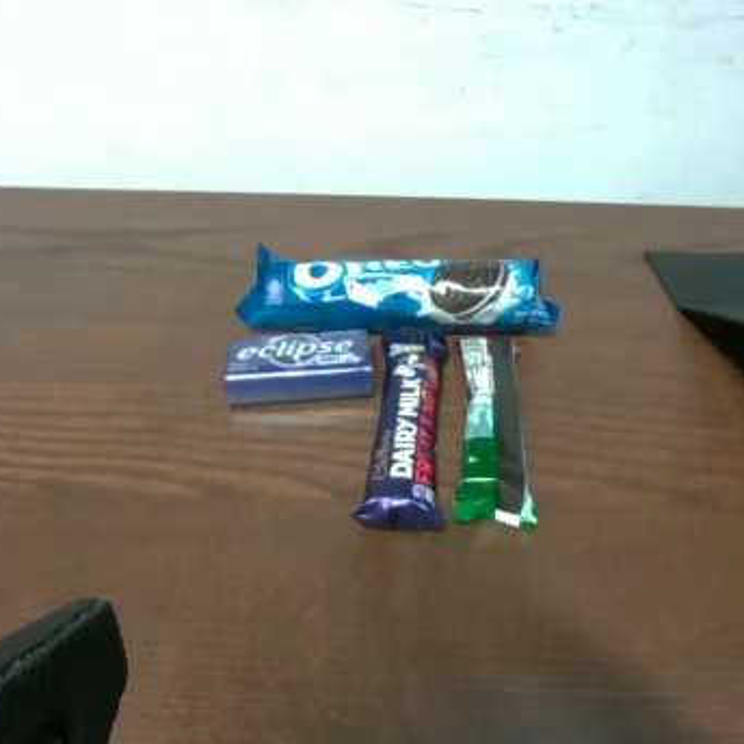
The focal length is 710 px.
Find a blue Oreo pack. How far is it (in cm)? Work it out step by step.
Pixel: (474, 295)
Edge pixels: (255, 287), (553, 303)
Size in pixels = √((553 - 255)² + (303 - 287)²) = 298 px
Real size ≈ 17.8 cm
Depth = focal length × real size / size in pixels = 710 × 17.8 / 298 = 42.4 cm
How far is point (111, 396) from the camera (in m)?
0.386
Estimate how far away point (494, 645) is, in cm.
27.3
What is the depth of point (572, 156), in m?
0.616
